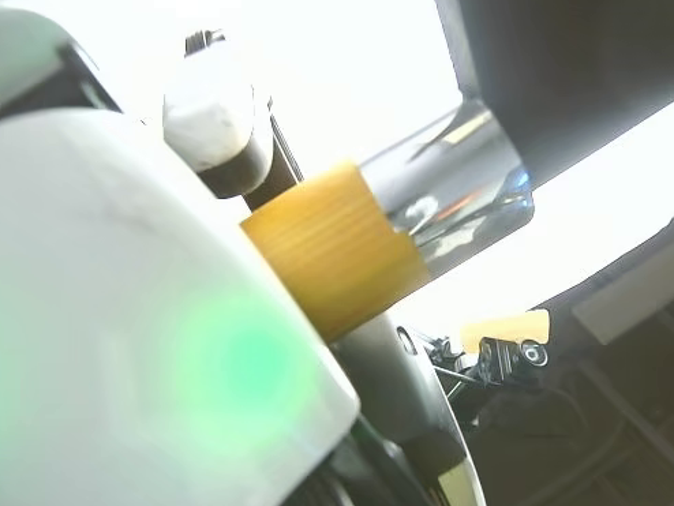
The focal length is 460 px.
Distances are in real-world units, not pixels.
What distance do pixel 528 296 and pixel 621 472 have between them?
175.5 cm

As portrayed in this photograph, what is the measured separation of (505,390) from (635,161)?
0.370 m

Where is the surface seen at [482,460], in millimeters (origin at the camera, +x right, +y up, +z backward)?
(697, -996, -2068)

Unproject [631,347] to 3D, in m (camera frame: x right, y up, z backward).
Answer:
(1.387, -0.442, -1.992)

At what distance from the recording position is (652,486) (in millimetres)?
1726

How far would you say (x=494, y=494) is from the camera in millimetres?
1979

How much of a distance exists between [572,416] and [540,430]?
15.9 cm

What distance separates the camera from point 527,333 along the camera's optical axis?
0.310m

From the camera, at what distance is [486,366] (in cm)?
31.1

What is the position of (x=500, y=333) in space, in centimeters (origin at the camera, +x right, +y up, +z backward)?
(11.8, -5.8, -31.9)

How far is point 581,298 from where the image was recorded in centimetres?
192.3

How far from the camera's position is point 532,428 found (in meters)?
2.040

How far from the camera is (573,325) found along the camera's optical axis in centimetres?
193.6

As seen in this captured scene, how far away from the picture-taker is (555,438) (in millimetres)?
1986

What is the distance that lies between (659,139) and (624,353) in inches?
74.53

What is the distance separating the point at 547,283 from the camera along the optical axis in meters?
0.630
